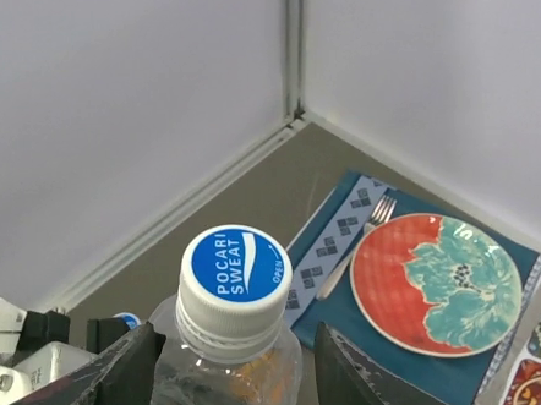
the red-and-teal plate - width	216 millimeters.
real distance the fork at x=382, y=213 to the red-and-teal plate at x=436, y=284	139 millimeters.
the fork camera range	720 millimeters.
depth to the red-and-teal plate	643 millimeters.
